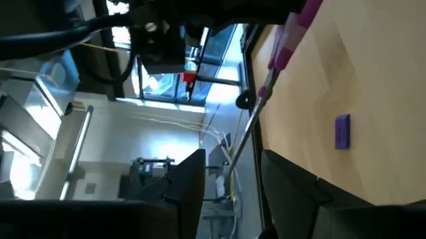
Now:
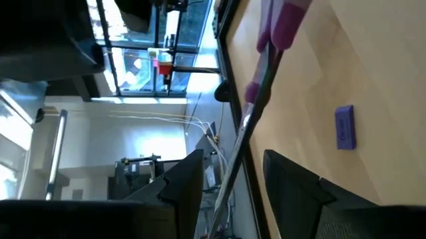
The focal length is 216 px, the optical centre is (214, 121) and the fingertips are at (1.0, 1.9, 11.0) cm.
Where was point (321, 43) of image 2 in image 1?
[330, 63]
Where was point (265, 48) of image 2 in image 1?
[272, 67]
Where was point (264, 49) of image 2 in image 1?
[271, 68]
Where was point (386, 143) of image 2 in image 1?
[372, 145]
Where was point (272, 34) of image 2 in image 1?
[276, 58]
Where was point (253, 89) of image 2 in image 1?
[262, 90]
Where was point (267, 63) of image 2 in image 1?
[272, 75]
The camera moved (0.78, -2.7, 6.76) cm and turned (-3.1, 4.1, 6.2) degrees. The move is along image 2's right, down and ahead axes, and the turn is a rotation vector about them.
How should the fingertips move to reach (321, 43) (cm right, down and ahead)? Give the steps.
In image 1: (330, 63)
Lens distortion: small
Without the rotation = (330, 63) rotated by (3.1, -4.1, -6.2) degrees = (305, 41)
Shift in x = 305 − 321 = -16 px
Pixels from centre = 305 − 214 = 91 px
Depth = (focal length × move right − pixels from centre × move ahead) ÷ shift = (216 × 0.78 − 91 × 6.76) ÷ (-16) = (168.48 − 615.16) ÷ (-16) = -446.68 ÷ (-16) = 27.9 cm
Right of the camera = (x − centre x) × depth ÷ focal length = (321 − 214) × 27.9 ÷ 216 = 13.8 cm
Down from the camera = (y − centre y) × depth ÷ focal length = (43 − 121) × 27.9 ÷ 216 = -10.1 cm
From the fingertips = (right, down, depth) − fingertips = (13.8, -10.1, 27.9) − (1.0, 1.9, 11.0) = (12.8, -12.0, 16.9) cm
Between the fingers? no
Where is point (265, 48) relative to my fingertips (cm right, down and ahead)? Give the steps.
In image 1: (272, 67)
Lens distortion: too large to triangulate
Estimated depth ≈ 10.0 cm
Right of the camera = (x − centre x) × depth ÷ focal length = (265 − 214) × 10.0 ÷ 216 = 2.4 cm
Down from the camera = (y − centre y) × depth ÷ focal length = (48 − 121) × 10.0 ÷ 216 = -3.4 cm
From the fingertips = (right, down, depth) − fingertips = (2.4, -3.4, 10.0) − (1.0, 1.9, 11.0) = (1.4, -5.3, -1.0) cm
Between the fingers? no
